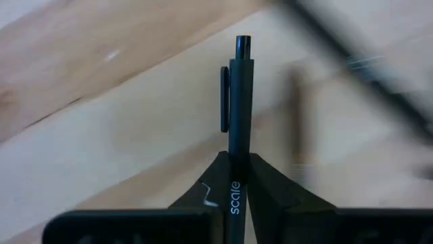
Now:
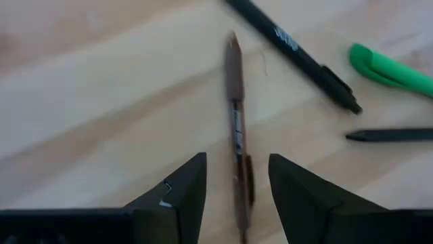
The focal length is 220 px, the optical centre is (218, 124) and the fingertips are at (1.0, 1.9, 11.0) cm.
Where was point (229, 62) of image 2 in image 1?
[289, 100]
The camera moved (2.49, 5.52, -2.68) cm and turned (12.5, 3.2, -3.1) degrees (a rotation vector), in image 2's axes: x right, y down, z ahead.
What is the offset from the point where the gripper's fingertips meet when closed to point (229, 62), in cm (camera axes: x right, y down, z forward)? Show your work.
In image 1: (289, 100)
Lens distortion: small
With the camera's turn undone = (289, 100) rotated by (-12.5, -3.2, 3.1) degrees = (276, 152)
Disparity in y = 152 − 62 = 90 px
Pixels from centre = 152 − 124 = 28 px
Depth = (focal length × move down − pixels from centre × move ahead) / disparity = (220 × 5.52 − 28 × (-2.68)) / 90 = (1214.4 − (-75.04)) / 90 = 1289.44 / 90 = 14.3 cm
Right of the camera = (x − centre x) × depth / focal length = (229 − 218) × 14.3 / 220 = 0.7 cm
Down from the camera = (y − centre y) × depth / focal length = (62 − 124) × 14.3 / 220 = -4.0 cm
Offset = (right, down, depth) − fingertips = (0.7, -4.0, 14.3) − (1.0, 1.9, 11.0) = (-0.3, -5.9, 3.3) cm
If I closed now, would that point be between the fingertips? no
